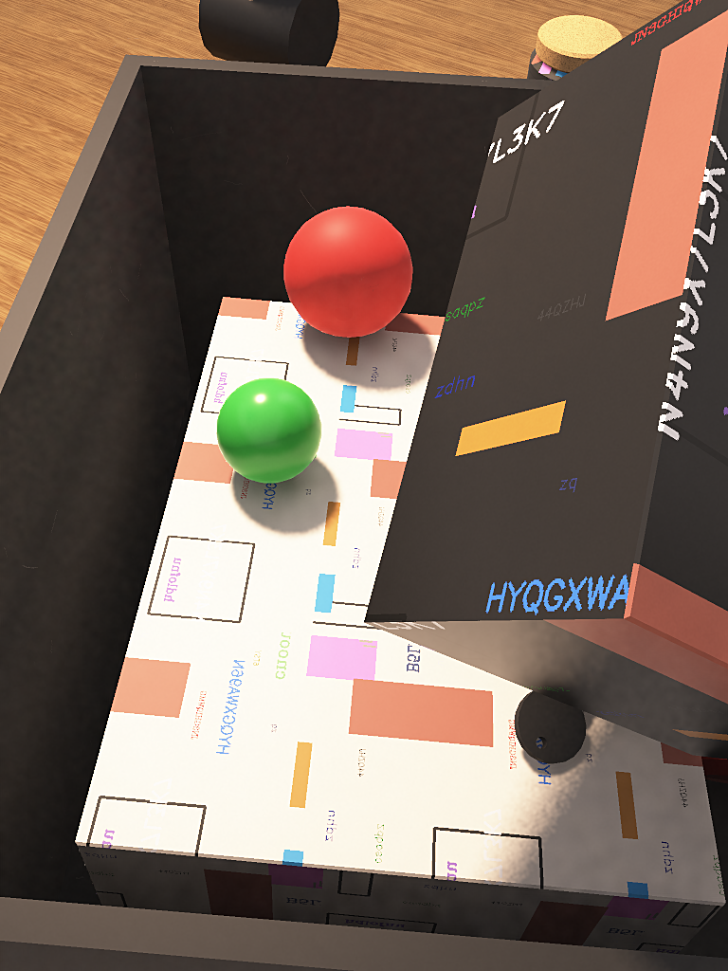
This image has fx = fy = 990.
Question: Which sits further from the lens, the box near <351, 719> or the spot at pixel <161, 438>?
Answer: spot at pixel <161, 438>

Question: Find the distance between the ball near <268, 430> and the camera. Measure in centimetres.
Answer: 38

Question: Give the depth of the spot at pixel <340, 694> relative to the camera. Measure in centimetres.
Answer: 35

Question: Depth estimate for the spot at pixel <2, 906>, please. Measure in centimetres.
Answer: 23

Question: Q: distance between the ball near <268, 430> and the box near <351, 719>? Measure in centimetres.
Answer: 11

